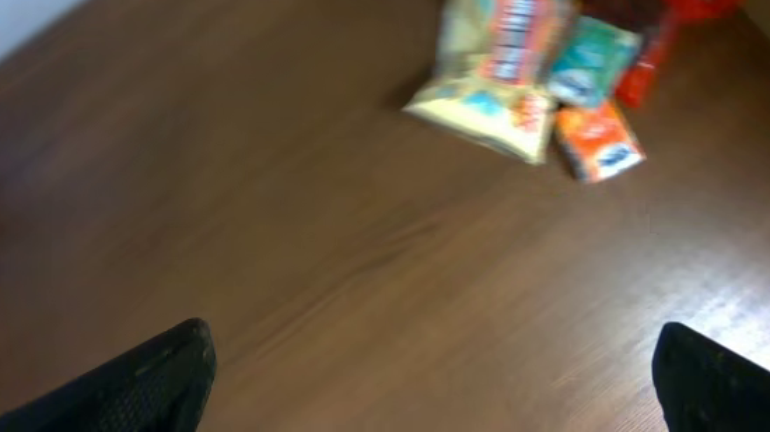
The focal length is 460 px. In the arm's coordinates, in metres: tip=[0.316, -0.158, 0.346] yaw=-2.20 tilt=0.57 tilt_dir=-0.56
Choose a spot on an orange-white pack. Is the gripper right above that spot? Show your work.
Orange-white pack: pixel (595, 137)
Where the gripper would land: (448, 265)
Gap right in the image ≈ 0.141 m
Gap up in the image ≈ 0.124 m
Image right, in the arm's axes = (cos(yaw), sin(yaw)) = (cos(-2.20), sin(-2.20)) = (-0.589, -0.808)
Image up, in the arm's axes = (-sin(yaw), cos(yaw)) = (0.808, -0.589)
Move = gap right × image right + gap up × image up = 0.141 × (-0.589, -0.808) + 0.124 × (0.808, -0.589) = (0.017, -0.187) m
Goal = tip + move = (0.316, -0.158) + (0.017, -0.187) = (0.333, -0.345) m
Length of the move = √(0.017² + (-0.187)²) = 0.188 m
Lined up (within 0.02 m)? 0.188 ≥ 0.02, so no
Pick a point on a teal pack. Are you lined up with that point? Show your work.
Teal pack: pixel (595, 56)
Where the gripper would land: (448, 265)
Gap right in the image ≈ 0.138 m
Gap up in the image ≈ 0.196 m
Image right, in the arm's axes = (cos(yaw), sin(yaw)) = (cos(-2.20), sin(-2.20)) = (-0.589, -0.808)
Image up, in the arm's axes = (-sin(yaw), cos(yaw)) = (0.808, -0.589)
Move = gap right × image right + gap up × image up = 0.138 × (-0.589, -0.808) + 0.196 × (0.808, -0.589) = (0.077, -0.227) m
Goal = tip + move = (0.316, -0.158) + (0.077, -0.227) = (0.393, -0.385) m
Length of the move = √(0.077² + (-0.227)²) = 0.240 m
Lined up (within 0.02 m)? 0.240 ≥ 0.02, so no
